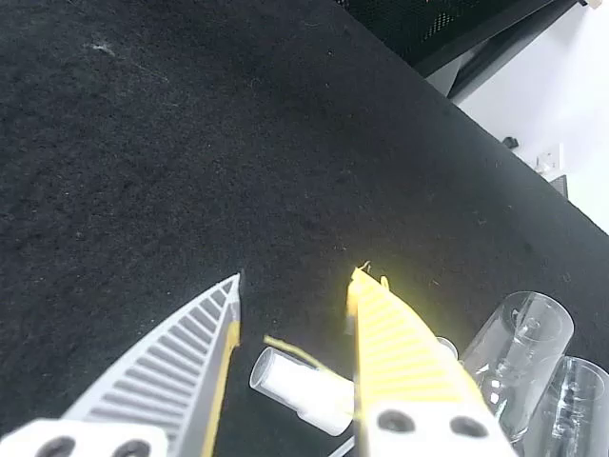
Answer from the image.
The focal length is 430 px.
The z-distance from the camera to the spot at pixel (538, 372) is 0.225 m.
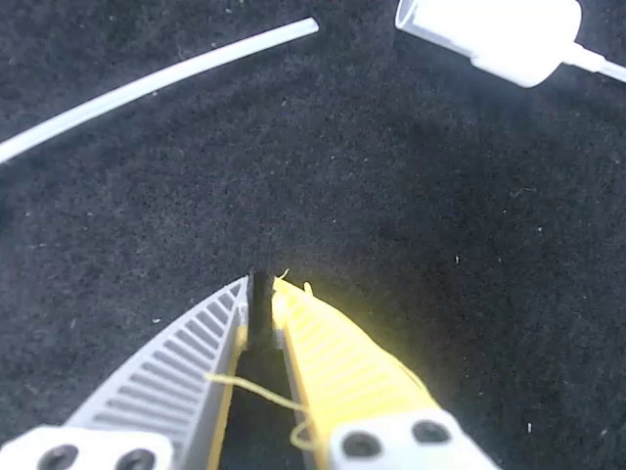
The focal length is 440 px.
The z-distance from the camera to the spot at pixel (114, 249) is 0.117 m.
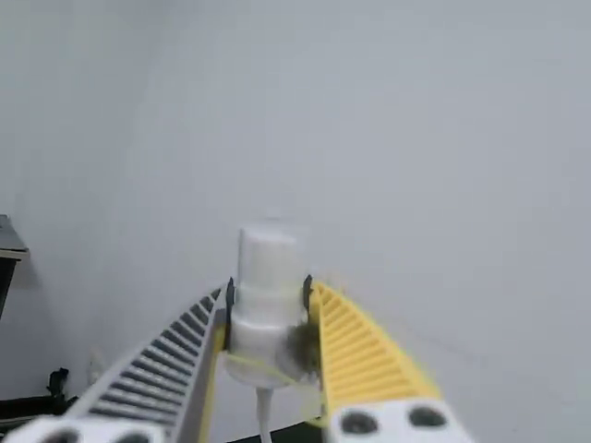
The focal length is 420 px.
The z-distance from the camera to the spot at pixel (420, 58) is 0.499 m.
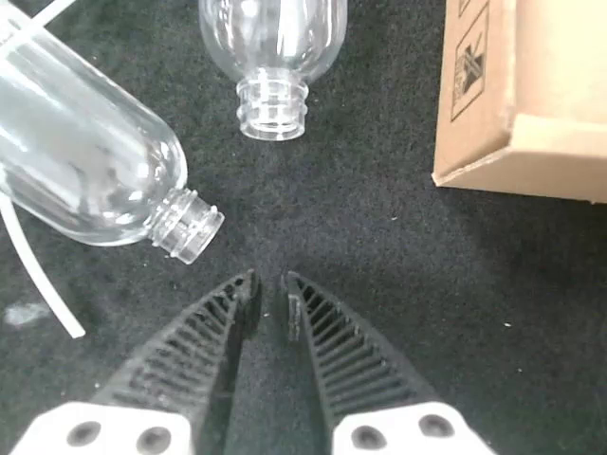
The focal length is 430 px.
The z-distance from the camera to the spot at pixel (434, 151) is 0.155 m.
